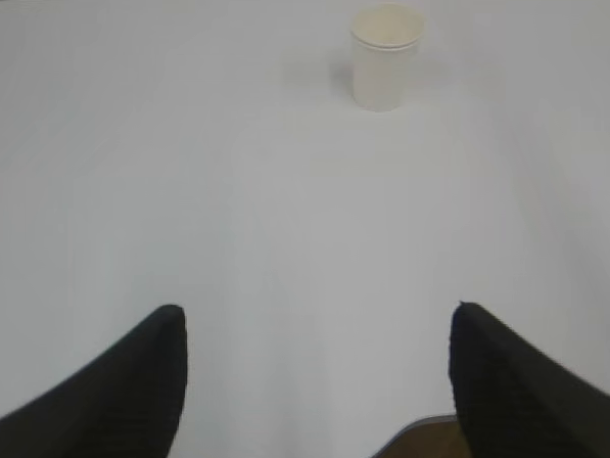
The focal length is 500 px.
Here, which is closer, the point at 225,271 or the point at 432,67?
the point at 225,271

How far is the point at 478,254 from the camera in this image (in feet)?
1.391

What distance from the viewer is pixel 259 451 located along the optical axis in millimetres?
333

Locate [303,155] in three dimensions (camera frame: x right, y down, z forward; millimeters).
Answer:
(-1, -72, 492)

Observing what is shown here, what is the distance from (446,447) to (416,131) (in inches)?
11.92

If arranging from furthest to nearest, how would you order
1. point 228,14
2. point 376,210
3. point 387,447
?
point 228,14, point 376,210, point 387,447

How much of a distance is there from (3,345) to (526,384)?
1.290ft

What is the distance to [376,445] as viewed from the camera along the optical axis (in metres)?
0.335

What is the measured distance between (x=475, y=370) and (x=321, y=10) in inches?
24.51

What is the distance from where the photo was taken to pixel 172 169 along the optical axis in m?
0.479

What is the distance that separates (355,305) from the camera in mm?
394

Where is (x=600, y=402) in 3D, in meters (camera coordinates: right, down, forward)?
(0.045, 0.026, 0.077)

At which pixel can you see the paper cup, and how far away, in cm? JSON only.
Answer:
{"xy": [387, 56], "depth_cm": 46.7}

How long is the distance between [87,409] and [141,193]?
40.6 cm

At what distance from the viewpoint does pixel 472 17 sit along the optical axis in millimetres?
635

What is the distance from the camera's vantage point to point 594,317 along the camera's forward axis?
0.389 m

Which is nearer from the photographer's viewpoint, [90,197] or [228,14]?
[90,197]

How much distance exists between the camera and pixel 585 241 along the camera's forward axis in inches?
17.00
